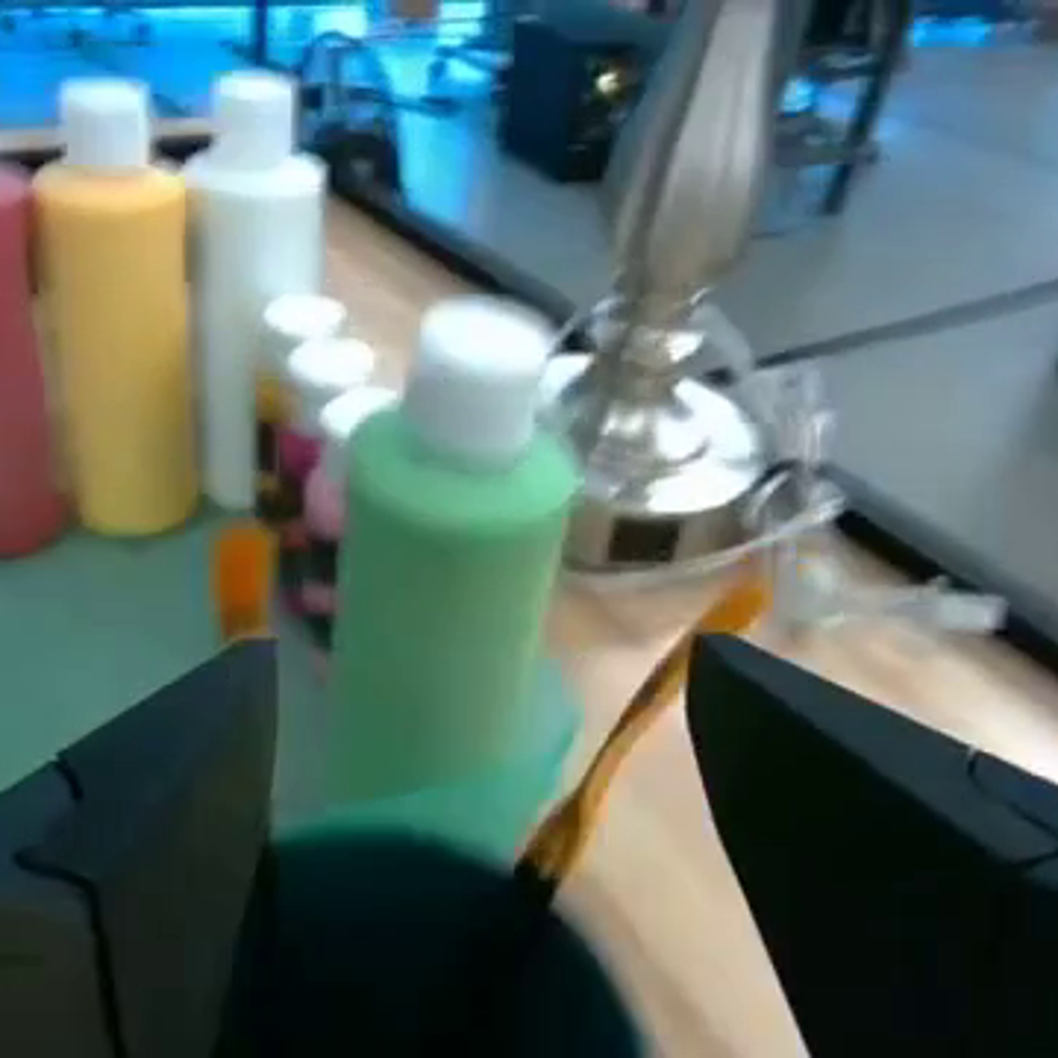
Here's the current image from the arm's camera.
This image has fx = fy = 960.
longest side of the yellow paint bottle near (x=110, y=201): 16.3 centimeters.
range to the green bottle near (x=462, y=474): 19.0 centimeters.
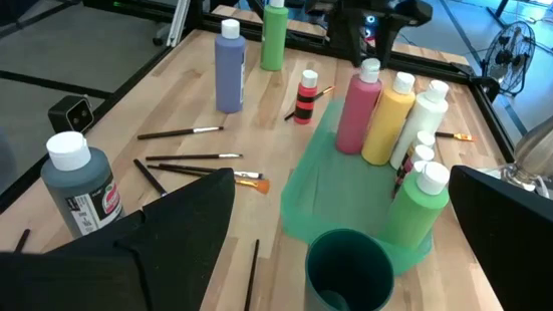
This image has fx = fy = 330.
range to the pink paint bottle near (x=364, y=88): 47.6 centimeters.
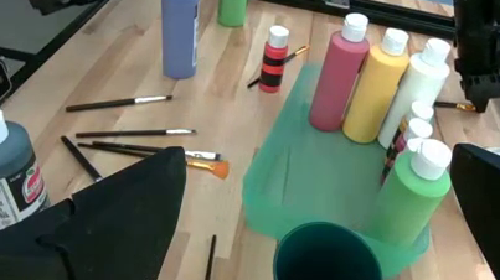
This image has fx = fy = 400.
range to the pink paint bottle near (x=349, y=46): 47.6 centimeters.
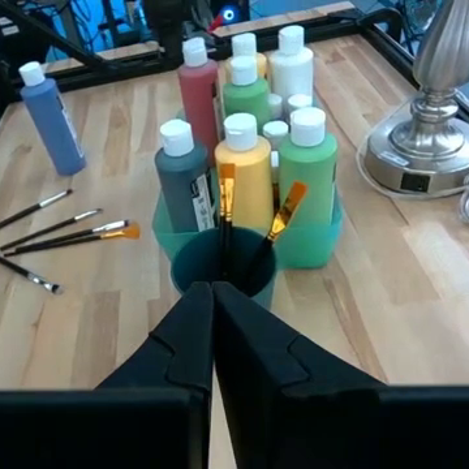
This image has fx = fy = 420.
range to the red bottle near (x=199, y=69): 50.1 centimeters.
